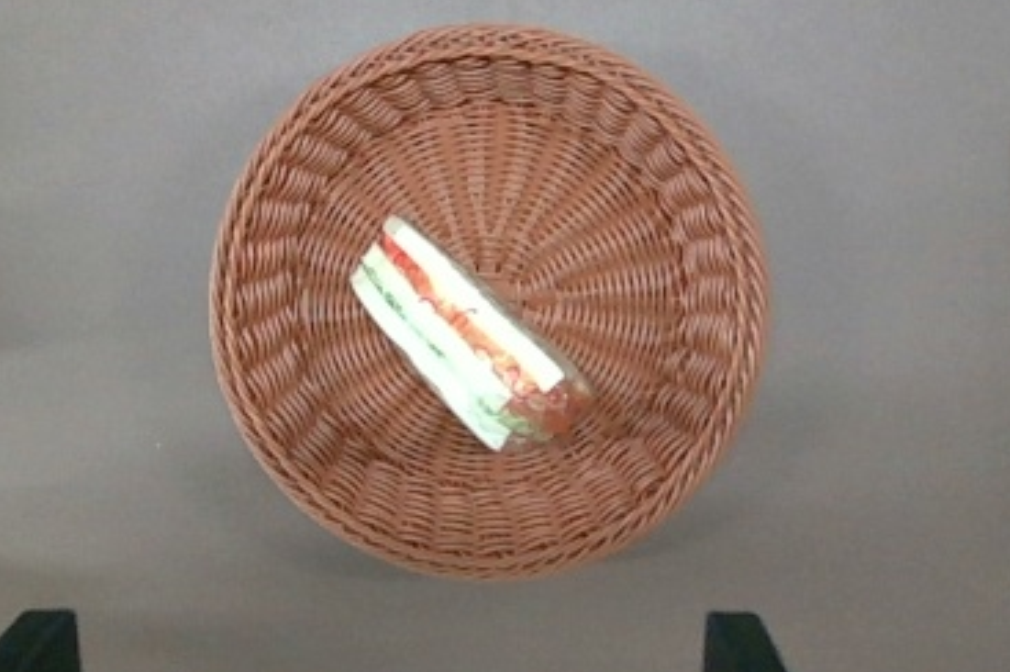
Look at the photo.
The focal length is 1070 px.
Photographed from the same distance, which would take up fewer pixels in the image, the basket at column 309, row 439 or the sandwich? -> the sandwich
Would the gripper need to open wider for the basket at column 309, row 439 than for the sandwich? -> yes
